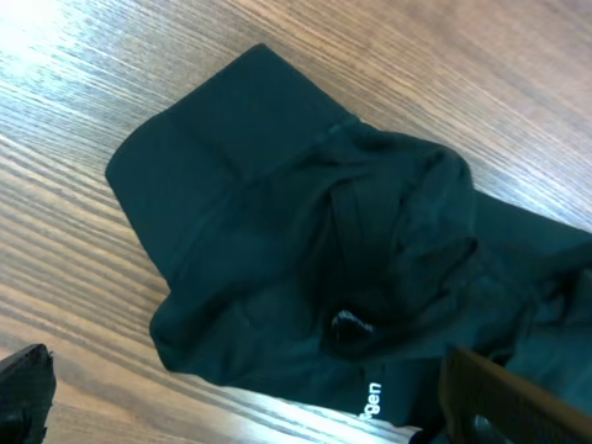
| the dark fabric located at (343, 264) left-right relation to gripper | Right |
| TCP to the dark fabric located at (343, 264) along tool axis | 4.9in |
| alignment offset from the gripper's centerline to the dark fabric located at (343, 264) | Right: 2.1in, down: 1.9in |
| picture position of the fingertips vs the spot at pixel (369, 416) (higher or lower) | Higher |
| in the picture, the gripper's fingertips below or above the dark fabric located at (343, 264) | Below |
